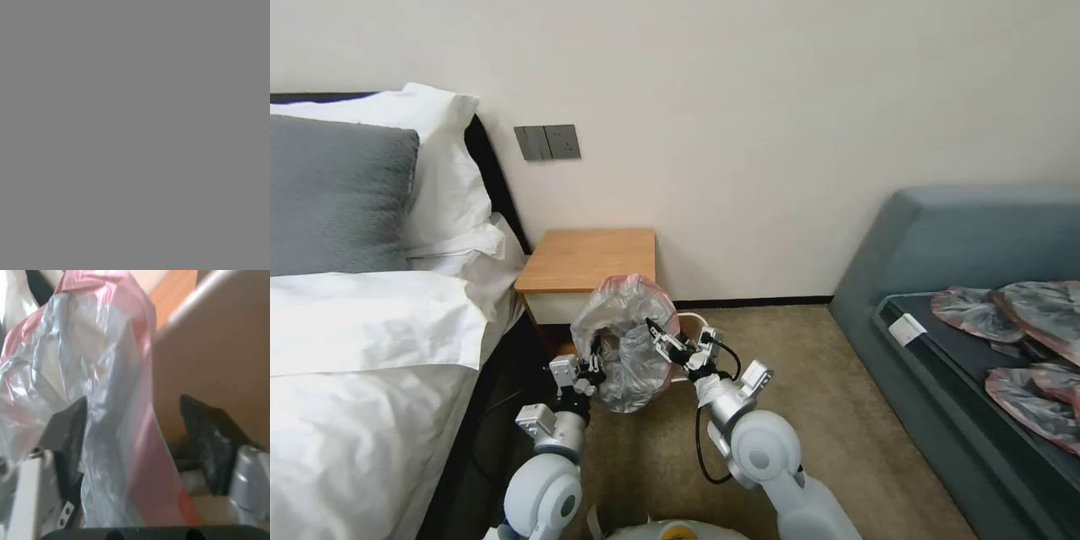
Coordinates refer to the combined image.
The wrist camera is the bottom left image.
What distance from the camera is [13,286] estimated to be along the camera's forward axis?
23.81 inches

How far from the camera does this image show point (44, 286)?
680 millimetres

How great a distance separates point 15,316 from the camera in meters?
0.623

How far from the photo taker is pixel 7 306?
60.2cm

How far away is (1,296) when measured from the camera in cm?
60.2

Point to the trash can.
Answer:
(238, 352)
